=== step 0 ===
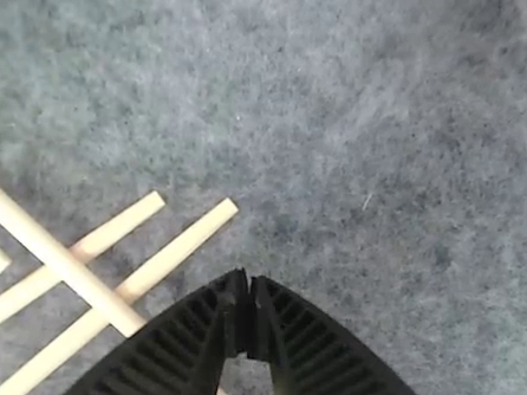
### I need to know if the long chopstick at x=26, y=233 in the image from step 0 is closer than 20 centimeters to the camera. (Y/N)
Y

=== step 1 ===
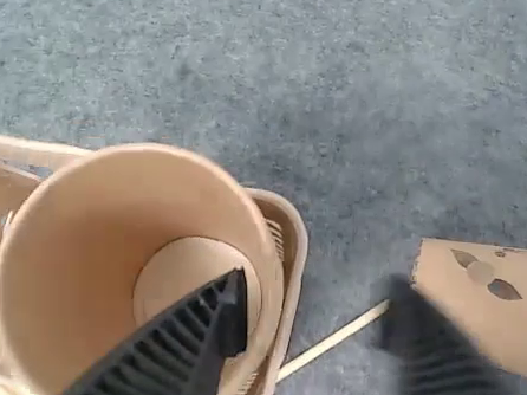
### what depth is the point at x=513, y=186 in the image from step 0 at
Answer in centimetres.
15.1 centimeters

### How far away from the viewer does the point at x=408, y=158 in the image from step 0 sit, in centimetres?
14.7 centimeters

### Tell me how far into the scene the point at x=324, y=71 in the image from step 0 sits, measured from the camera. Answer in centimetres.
14.3 centimeters

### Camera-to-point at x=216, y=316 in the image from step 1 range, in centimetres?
11.3 centimeters

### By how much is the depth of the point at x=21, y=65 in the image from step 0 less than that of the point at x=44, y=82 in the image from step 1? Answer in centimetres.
24.4 centimeters

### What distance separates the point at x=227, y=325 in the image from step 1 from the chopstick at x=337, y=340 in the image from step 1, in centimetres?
21.1 centimeters

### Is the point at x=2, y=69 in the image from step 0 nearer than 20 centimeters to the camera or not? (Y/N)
Y

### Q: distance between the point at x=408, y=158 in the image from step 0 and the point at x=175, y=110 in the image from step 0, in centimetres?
6.4 centimeters

